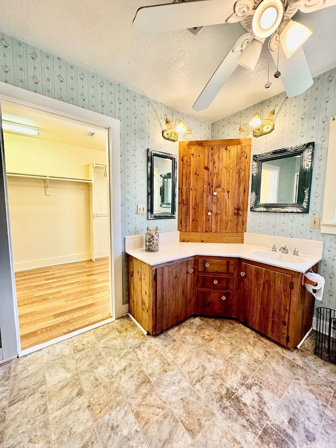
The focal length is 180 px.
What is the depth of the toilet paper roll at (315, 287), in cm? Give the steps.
Edges: (316, 273), (316, 299)
True size ≈ 23.1 cm
Size in pixels = 299 − 273 = 26 px
Depth = focal length × true size ÷ size in pixels = 180 × 23.1 ÷ 26 = 159.9 cm
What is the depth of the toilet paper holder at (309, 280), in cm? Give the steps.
Edges: (310, 268), (310, 285)
True size ≈ 14.2 cm
Size in pixels = 285 − 268 = 17 px
Depth = focal length × true size ÷ size in pixels = 180 × 14.2 ÷ 17 = 150.4 cm
